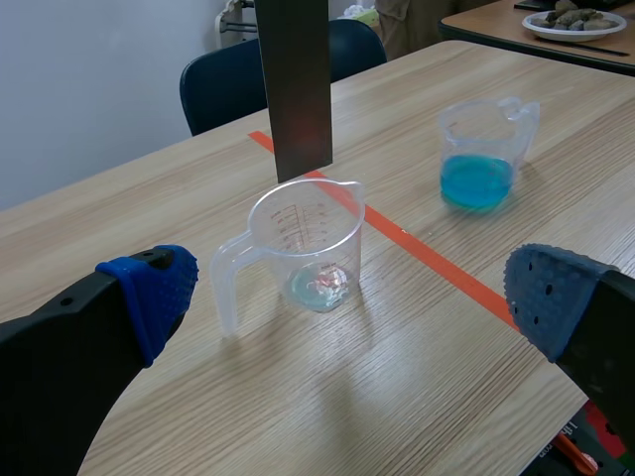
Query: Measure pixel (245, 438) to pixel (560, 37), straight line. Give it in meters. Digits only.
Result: 0.88
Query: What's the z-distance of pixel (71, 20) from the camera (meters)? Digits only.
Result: 1.35
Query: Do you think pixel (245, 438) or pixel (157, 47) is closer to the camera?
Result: pixel (245, 438)
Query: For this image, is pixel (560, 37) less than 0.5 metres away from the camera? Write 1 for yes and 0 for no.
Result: 0
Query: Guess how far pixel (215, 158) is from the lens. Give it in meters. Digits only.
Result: 0.57
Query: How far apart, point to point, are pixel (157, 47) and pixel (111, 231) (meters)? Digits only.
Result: 1.56
